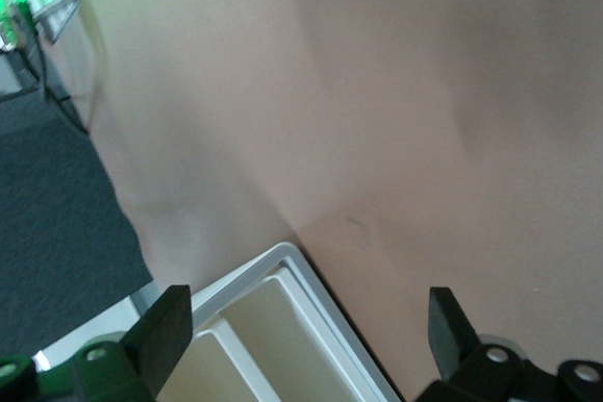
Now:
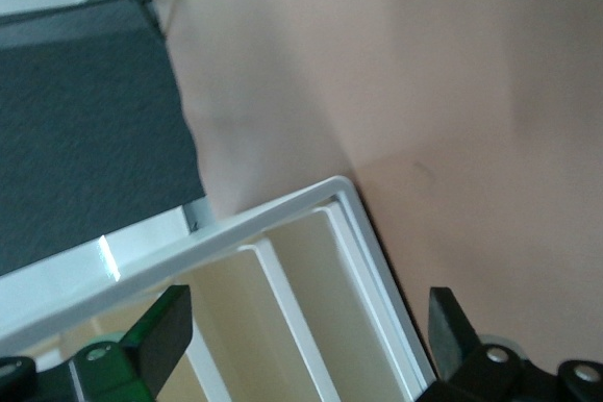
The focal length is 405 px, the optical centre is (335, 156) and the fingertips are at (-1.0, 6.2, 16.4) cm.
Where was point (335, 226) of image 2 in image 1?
[289, 291]
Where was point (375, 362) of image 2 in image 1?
out of view
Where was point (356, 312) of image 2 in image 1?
[326, 374]
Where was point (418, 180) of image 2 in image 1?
[355, 234]
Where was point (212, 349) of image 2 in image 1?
out of view
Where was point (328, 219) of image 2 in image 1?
[280, 285]
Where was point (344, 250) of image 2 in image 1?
[302, 313]
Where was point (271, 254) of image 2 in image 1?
[230, 334]
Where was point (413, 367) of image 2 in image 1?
out of view
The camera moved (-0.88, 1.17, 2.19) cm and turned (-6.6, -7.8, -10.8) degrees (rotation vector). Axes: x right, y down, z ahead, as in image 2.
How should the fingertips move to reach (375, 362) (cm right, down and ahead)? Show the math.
Same point in image 1: out of view, so can't triangulate
Depth by eye ≈ 33.0 cm
Right of the camera ≈ 3.3 cm
Down from the camera ≈ 17.0 cm
Offset = (right, down, depth) − fingertips = (3.3, 17.0, 33.0) − (-1.0, 6.2, 16.4) = (4.3, 10.8, 16.6) cm
If I closed now, would that point be between the fingertips? no
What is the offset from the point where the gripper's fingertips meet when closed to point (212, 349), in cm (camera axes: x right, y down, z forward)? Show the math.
Same point in image 1: out of view, so can't triangulate
Depth by eye ≈ 26.5 cm
Right of the camera = (x − centre x) × depth ÷ focal length = (212 − 335) × 26.5 ÷ 405 = -8.0 cm
Down from the camera = (y − centre y) × depth ÷ focal length = (349 − 156) × 26.5 ÷ 405 = 12.6 cm
Offset = (right, down, depth) − fingertips = (-8.0, 12.6, 26.5) − (-1.0, 6.2, 16.4) = (-7.0, 6.4, 10.1) cm
If I closed now, would that point be between the fingertips? no
